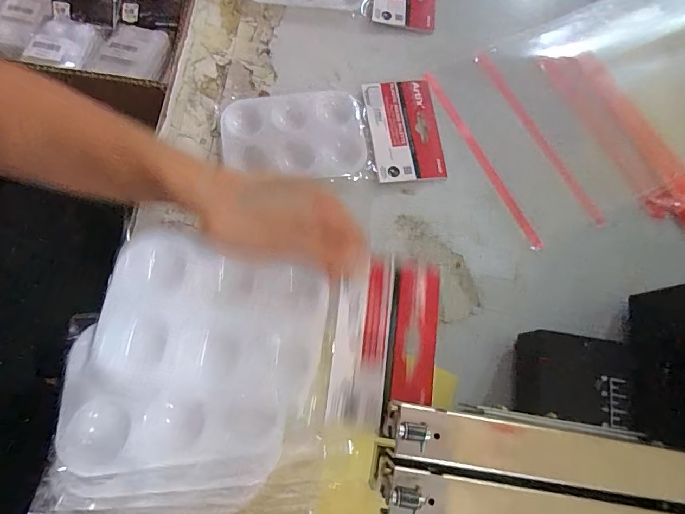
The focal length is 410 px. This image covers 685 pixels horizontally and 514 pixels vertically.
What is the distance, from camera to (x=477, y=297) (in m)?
0.345

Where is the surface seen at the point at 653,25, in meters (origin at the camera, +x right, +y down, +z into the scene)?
(0.343, -0.257, 0.449)

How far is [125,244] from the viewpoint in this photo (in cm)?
23.5

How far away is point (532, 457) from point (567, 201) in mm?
240

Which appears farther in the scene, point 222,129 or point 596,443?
point 222,129

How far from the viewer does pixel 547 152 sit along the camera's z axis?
1.245 feet

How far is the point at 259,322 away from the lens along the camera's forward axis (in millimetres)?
242

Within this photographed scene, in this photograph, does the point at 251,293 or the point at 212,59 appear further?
the point at 212,59

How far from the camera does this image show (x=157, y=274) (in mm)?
237

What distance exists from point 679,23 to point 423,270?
1.488 feet

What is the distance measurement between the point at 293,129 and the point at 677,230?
347mm

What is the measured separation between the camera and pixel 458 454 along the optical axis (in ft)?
0.689

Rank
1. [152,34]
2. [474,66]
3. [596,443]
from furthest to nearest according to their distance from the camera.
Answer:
1. [152,34]
2. [474,66]
3. [596,443]

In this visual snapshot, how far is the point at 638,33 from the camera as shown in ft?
1.489

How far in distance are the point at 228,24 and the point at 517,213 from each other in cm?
33.2

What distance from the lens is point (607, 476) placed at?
216 mm

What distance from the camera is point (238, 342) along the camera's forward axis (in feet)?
0.782

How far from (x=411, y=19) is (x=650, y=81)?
23.9cm

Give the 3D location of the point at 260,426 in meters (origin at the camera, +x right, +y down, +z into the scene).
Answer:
(-0.047, 0.095, 0.236)

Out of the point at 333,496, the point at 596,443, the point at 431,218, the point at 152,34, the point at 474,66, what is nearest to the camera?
the point at 596,443

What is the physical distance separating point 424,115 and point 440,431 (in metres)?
0.279

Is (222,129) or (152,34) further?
(152,34)

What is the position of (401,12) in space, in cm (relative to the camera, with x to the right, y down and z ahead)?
(5.9, -24.6, 40.6)
